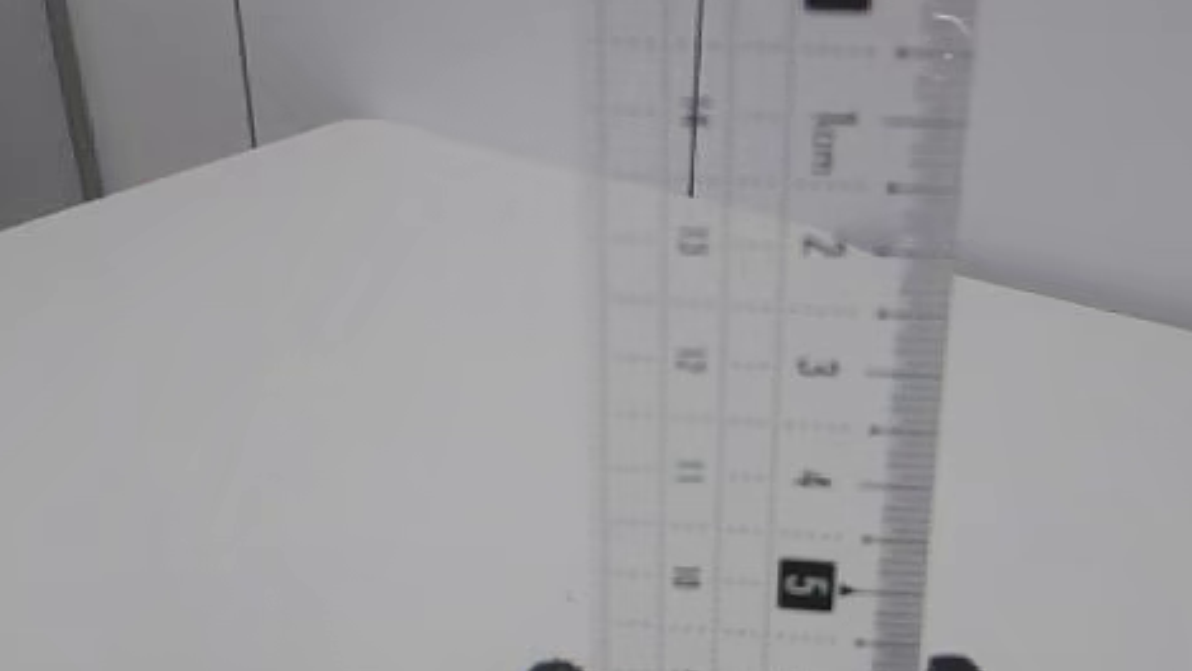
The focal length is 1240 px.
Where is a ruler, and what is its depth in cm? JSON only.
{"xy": [781, 57], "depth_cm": 9.8}
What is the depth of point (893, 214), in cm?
10.1
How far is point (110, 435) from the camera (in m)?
0.576
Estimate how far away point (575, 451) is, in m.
0.588
